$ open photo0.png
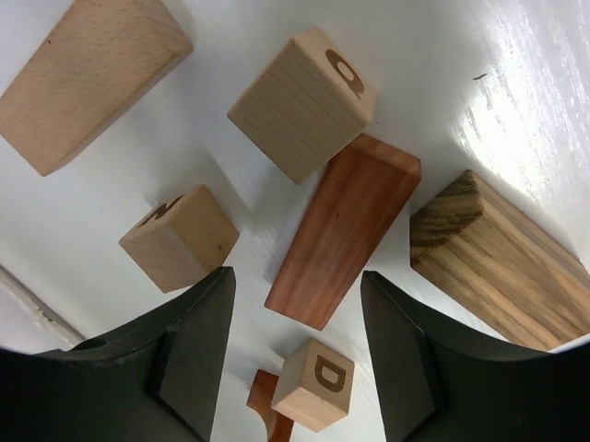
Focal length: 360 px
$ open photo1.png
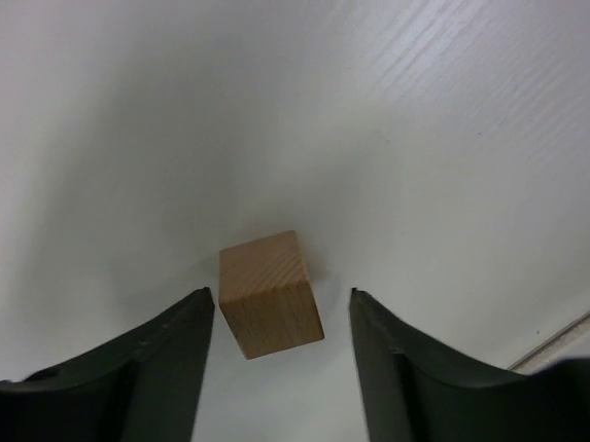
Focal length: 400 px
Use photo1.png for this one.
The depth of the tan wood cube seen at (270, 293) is 128 millimetres.
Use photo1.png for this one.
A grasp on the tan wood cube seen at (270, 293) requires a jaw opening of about 29 millimetres.
